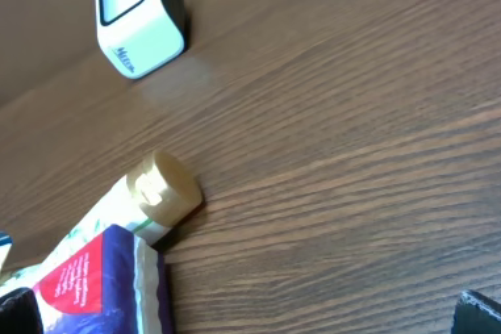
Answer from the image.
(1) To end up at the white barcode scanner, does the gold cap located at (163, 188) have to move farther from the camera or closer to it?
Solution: farther
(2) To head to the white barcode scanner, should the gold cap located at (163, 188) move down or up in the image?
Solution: up
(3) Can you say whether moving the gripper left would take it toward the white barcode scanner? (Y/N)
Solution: Y
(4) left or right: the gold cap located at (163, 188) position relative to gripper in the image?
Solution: left
